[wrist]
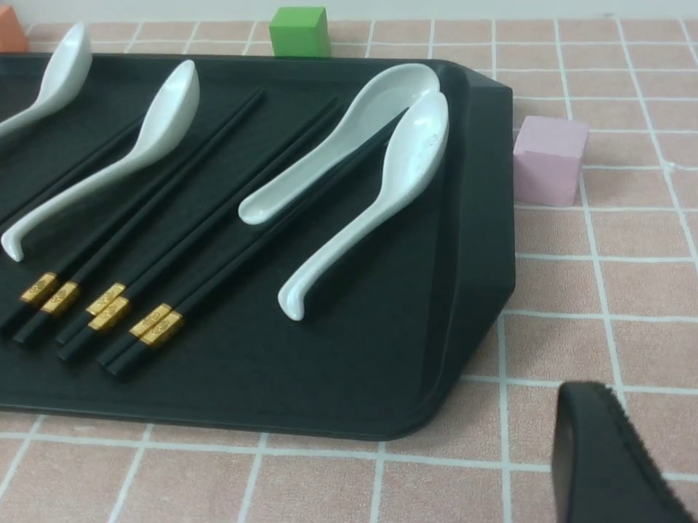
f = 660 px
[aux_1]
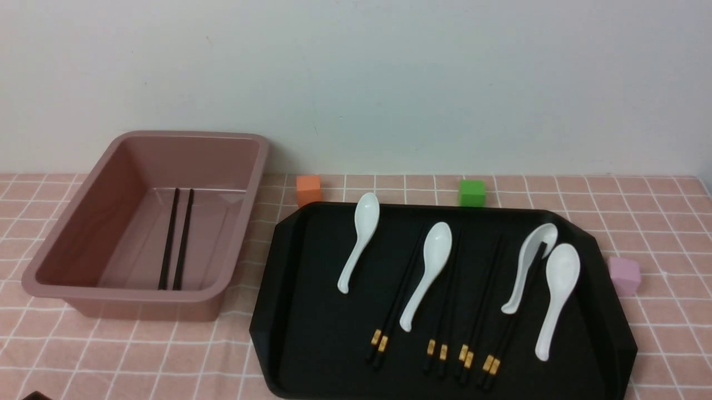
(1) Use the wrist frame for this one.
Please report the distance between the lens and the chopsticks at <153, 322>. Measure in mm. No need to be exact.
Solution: The depth is 349 mm.
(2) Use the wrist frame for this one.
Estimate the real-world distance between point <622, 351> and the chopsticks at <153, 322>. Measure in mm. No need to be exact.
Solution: Looks like 241 mm.
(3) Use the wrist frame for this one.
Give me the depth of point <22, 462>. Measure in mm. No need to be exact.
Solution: Point <22, 462> sits about 312 mm away.
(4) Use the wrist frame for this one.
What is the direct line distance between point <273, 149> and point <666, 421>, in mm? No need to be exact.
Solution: approx 301 mm
